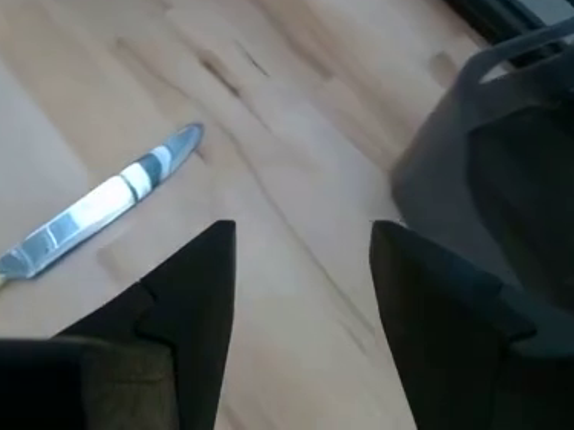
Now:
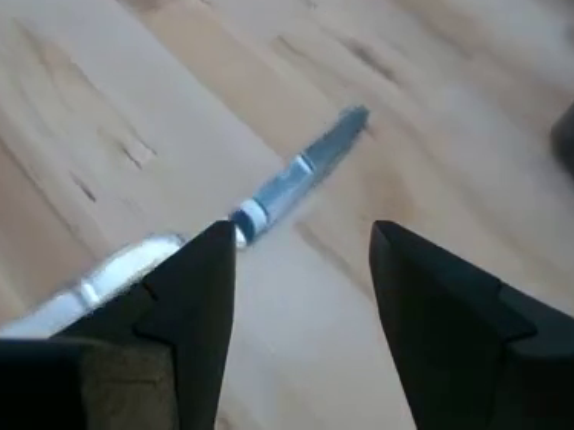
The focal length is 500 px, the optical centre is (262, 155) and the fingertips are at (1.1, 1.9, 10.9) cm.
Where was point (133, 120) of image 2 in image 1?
out of view
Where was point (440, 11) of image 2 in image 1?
[305, 25]
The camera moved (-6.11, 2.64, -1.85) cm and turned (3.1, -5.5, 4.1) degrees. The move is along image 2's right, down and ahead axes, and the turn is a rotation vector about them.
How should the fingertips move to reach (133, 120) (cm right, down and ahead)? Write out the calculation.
In image 1: out of view, so can't triangulate
Estimated depth ≈ 25.7 cm
Right of the camera = (x - centre x) * depth / focal length = (133 - 262) * 25.7 / 500 = -6.6 cm
Down from the camera = (y - centre y) * depth / focal length = (120 - 155) * 25.7 / 500 = -1.8 cm
Offset = (right, down, depth) - fingertips = (-6.6, -1.8, 25.7) - (1.1, 1.9, 10.9) = (-7.7, -3.7, 14.8) cm
Would closing now pinch that exact spot? no
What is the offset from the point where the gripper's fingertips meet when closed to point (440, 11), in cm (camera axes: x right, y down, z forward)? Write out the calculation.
In image 1: (305, 25)
Lens distortion: small
With the camera's turn undone = (305, 25) rotated by (-3.1, 5.5, -4.1) degrees = (345, 48)
Disparity in x = 345 - 440 = -95 px
Pixels from centre = 345 - 262 = 83 px
Depth = (focal length * move right - pixels from centre * move ahead) / disparity = (500 * (-6.11) - 83 * (-1.85)) / (-95) = (-3055 - (-153.55)) / (-95) = -2901.45 / (-95) = 30.5 cm
Right of the camera = (x - centre x) * depth / focal length = (440 - 262) * 30.5 / 500 = 10.9 cm
Down from the camera = (y - centre y) * depth / focal length = (11 - 155) * 30.5 / 500 = -8.8 cm
Offset = (right, down, depth) - fingertips = (10.9, -8.8, 30.5) - (1.1, 1.9, 10.9) = (9.8, -10.7, 19.6) cm
Would closing now pinch that exact spot? no
